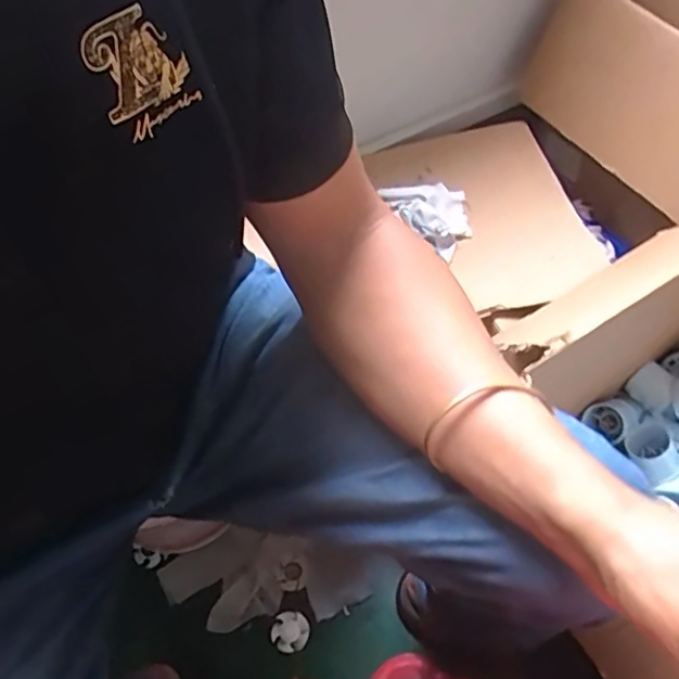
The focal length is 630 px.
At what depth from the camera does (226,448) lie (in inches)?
17.53

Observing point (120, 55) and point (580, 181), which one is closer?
point (120, 55)

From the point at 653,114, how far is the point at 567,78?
0.464 feet

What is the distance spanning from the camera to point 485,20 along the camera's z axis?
94.6 centimetres

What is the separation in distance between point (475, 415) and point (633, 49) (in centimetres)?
68.7

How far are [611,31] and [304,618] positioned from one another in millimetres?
835

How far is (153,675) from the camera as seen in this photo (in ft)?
2.241

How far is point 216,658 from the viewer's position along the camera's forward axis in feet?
2.505

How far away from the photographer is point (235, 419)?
45.0cm

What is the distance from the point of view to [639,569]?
0.830 ft

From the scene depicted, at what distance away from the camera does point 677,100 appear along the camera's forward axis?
2.482ft

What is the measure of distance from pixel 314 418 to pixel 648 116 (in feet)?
2.134

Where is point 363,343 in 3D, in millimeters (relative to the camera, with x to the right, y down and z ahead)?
(14, 2, 353)

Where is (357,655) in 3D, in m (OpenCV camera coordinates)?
(0.022, 0.381, 0.756)

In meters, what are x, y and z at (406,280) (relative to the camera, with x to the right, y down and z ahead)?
(0.037, -0.033, 0.352)

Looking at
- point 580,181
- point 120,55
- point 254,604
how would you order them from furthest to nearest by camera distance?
point 580,181 → point 254,604 → point 120,55

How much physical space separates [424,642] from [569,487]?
544mm

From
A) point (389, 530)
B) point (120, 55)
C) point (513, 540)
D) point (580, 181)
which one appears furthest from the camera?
point (580, 181)

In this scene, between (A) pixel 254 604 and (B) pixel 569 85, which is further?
(B) pixel 569 85

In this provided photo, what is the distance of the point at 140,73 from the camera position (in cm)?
23.4

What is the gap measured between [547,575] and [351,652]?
50.5 cm

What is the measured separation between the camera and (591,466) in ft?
0.956
